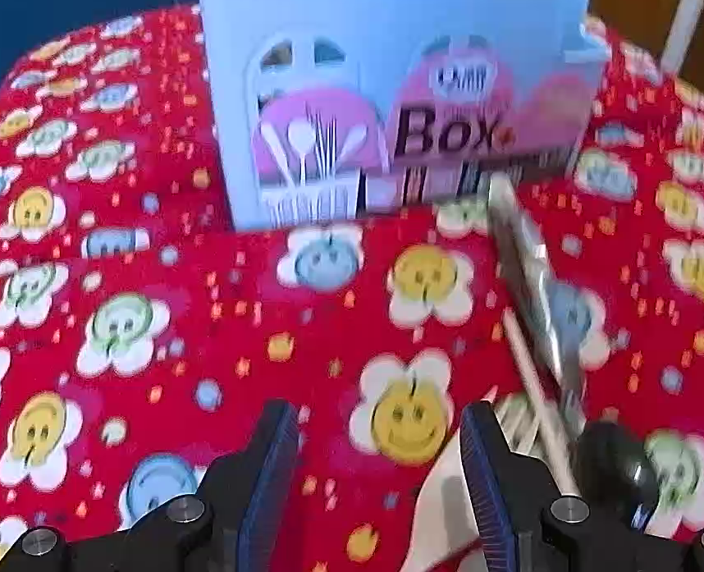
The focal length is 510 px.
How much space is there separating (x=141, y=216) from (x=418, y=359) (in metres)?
0.16

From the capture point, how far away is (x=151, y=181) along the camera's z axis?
250 millimetres

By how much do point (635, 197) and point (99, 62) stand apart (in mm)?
391

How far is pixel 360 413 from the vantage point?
0.17 m

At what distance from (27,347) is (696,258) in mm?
307

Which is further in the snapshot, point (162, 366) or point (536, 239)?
point (536, 239)

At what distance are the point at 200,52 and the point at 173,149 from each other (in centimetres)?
12.9

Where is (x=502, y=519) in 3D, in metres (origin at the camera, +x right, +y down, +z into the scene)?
(0.024, 0.038, 0.074)

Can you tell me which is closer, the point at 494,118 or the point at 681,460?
the point at 681,460

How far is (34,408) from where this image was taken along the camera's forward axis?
0.16 m

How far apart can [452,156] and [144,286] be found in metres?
0.14

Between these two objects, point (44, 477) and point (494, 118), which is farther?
point (494, 118)

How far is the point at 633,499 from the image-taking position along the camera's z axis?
0.12 m

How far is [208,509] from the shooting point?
8.3 centimetres

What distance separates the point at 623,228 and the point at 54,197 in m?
0.29

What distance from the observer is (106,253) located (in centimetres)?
22.6

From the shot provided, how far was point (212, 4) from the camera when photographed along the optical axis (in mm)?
150

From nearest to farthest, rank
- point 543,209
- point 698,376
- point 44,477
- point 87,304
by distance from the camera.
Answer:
point 44,477
point 698,376
point 87,304
point 543,209

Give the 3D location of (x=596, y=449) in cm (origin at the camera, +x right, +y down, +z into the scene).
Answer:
(7.5, 5.1, 13.8)

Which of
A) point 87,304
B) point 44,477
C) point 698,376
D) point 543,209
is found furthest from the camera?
point 543,209

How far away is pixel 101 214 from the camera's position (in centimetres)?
24.1

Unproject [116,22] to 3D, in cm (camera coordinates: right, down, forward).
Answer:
(-22.4, -24.5, 39.3)

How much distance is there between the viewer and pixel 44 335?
0.18m
